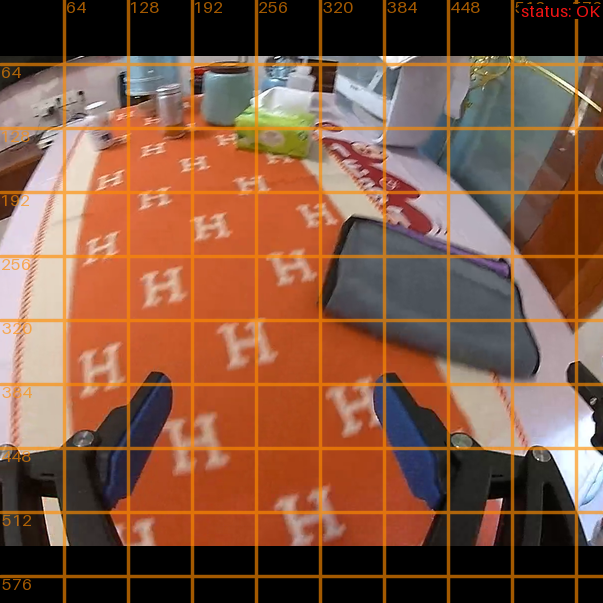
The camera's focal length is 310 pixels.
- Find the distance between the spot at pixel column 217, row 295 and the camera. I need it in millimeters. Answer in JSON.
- {"result_mm": 320}
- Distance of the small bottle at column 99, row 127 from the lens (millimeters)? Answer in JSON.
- {"result_mm": 439}
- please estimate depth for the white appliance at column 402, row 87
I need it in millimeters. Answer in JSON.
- {"result_mm": 470}
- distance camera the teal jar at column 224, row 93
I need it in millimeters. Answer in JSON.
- {"result_mm": 499}
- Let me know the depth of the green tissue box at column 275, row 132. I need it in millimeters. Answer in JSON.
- {"result_mm": 475}
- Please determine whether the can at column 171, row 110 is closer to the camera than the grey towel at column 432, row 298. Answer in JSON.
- {"result": false}
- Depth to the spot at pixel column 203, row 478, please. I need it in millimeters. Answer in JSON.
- {"result_mm": 213}
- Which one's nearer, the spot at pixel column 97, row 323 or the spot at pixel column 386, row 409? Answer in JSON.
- {"result": "spot at pixel column 386, row 409"}
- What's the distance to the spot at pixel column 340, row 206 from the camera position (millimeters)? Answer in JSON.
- {"result_mm": 443}
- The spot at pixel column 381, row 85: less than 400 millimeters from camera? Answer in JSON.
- {"result": false}
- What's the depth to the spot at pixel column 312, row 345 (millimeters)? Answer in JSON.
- {"result_mm": 303}
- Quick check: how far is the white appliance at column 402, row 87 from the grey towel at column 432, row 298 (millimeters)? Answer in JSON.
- {"result_mm": 425}
